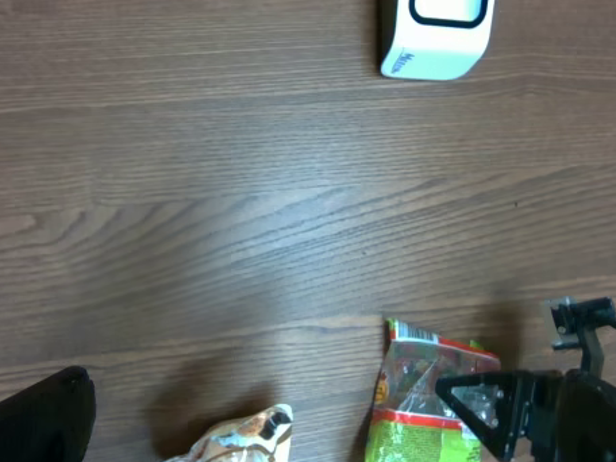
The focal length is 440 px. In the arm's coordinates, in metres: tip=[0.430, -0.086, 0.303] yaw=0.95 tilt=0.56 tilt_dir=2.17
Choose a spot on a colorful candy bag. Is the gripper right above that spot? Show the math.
Colorful candy bag: at (423, 446)
Going straight down, the gripper lands at: (246, 296)
Offset right in the picture ≈ 0.156 m
Offset up in the picture ≈ -0.131 m
Picture right, in the arm's axes = (cos(yaw), sin(yaw)) = (cos(0.95), sin(0.95)) = (0.582, 0.813)
Picture up, in the arm's axes = (-sin(yaw), cos(yaw)) = (-0.813, 0.582)
Move = offset right · picture right + offset up · picture up = 0.156 · (0.582, 0.813) + (-0.131) · (-0.813, 0.582) = (0.197, 0.051) m
New position = tip + move = (0.430, -0.086) + (0.197, 0.051) = (0.627, -0.035) m
Distance to move = √(0.197² + 0.051²) = 0.203 m
Lined up (within 0.02 m)? 0.203 ≥ 0.02, so no
